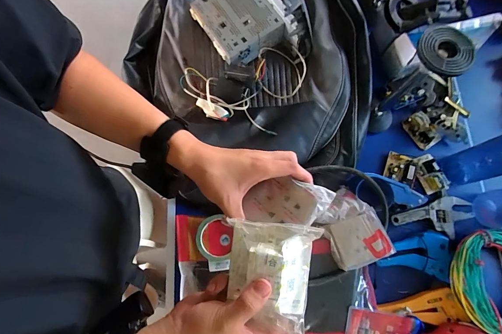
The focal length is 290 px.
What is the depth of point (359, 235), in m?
0.578
